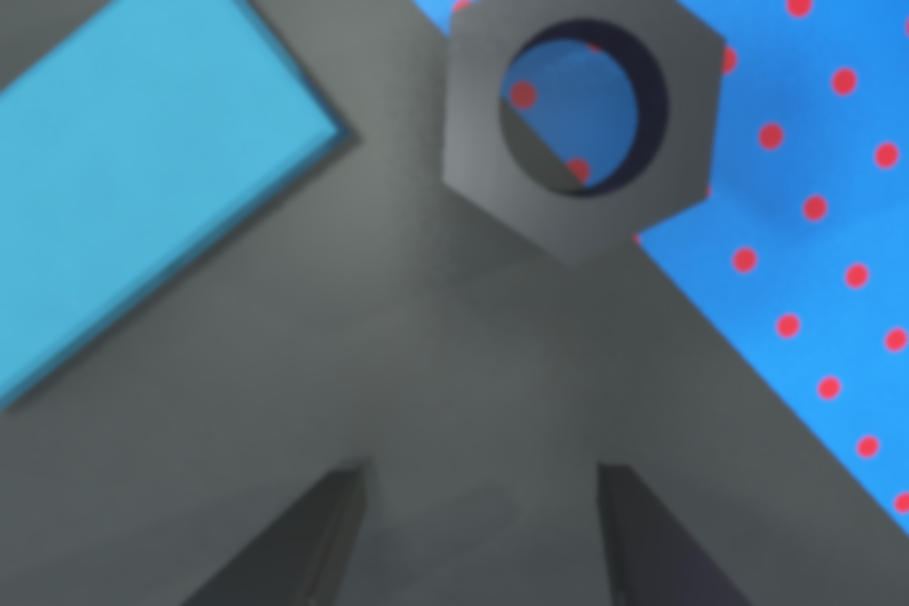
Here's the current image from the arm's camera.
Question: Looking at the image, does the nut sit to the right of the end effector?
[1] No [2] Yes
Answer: [2] Yes

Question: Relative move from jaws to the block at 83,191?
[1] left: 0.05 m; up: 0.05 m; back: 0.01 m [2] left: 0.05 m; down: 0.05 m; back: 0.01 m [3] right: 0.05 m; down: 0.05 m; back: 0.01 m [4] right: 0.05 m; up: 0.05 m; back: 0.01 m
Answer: [1] left: 0.05 m; up: 0.05 m; back: 0.01 m

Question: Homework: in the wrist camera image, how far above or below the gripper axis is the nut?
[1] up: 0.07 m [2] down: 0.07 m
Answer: [1] up: 0.07 m

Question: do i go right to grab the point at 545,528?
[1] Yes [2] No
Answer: [1] Yes

